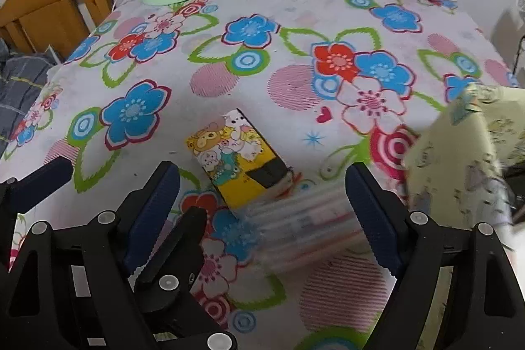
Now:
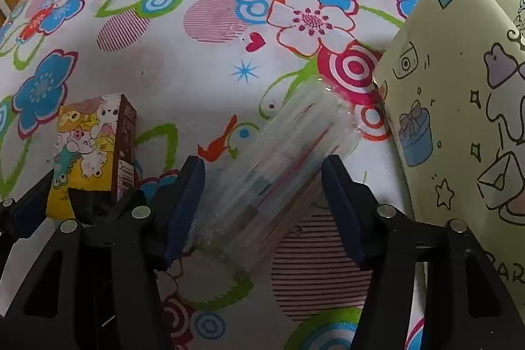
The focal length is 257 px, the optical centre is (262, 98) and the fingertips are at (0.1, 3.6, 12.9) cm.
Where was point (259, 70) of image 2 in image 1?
[324, 139]
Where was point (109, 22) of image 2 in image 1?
[201, 69]
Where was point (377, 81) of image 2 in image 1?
[405, 165]
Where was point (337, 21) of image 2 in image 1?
[392, 105]
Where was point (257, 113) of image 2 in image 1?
[317, 173]
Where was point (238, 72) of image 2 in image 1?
[308, 138]
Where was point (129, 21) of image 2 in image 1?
[220, 73]
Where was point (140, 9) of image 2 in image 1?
[230, 64]
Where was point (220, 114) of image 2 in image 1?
[290, 169]
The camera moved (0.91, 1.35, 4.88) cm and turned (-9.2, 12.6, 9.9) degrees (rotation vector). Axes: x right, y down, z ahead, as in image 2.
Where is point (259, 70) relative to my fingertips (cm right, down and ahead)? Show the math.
In image 1: (324, 139)
Lens distortion: too large to triangulate
Depth ≈ 16.7 cm
Right of the camera = (x - centre x) · depth / focal length = (259 - 262) · 16.7 / 257 = -0.2 cm
Down from the camera = (y - centre y) · depth / focal length = (70 - 98) · 16.7 / 257 = -1.8 cm
From the fingertips = (right, down, depth) - fingertips = (-0.2, -1.8, 16.7) - (0.1, 3.6, 12.9) = (-0.3, -5.4, 3.8) cm
Between the fingers? no
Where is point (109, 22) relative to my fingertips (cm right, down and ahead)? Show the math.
In image 1: (201, 69)
Lens distortion: too large to triangulate
Depth ≈ 20.6 cm
Right of the camera ≈ -14.6 cm
Down from the camera ≈ -7.2 cm
From the fingertips = (right, down, depth) - fingertips = (-14.6, -7.2, 20.6) - (0.1, 3.6, 12.9) = (-14.7, -10.8, 7.7) cm
Between the fingers? no
